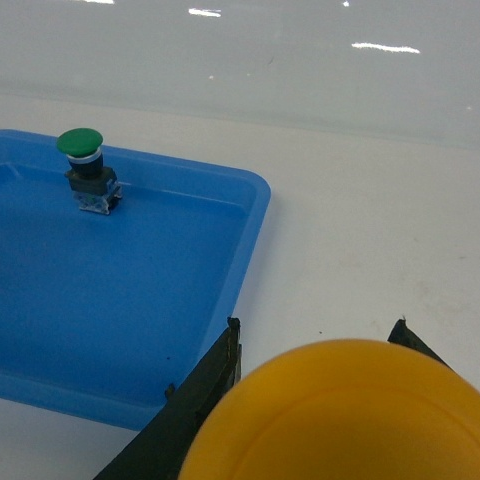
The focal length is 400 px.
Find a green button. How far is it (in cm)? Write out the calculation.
Position in the image: (78, 142)
Edge pixels: (57, 142), (101, 142)
Size in pixels = 101 - 57 = 44 px
Physical size ≈ 3.7 cm
Distance from the camera = focal length * physical size / size in pixels = 400 * 3.7 / 44 = 33.6 cm
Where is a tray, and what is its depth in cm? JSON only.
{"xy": [85, 310], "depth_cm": 31.3}
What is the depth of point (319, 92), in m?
0.529
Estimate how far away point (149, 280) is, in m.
0.338
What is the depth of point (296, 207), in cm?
42.1
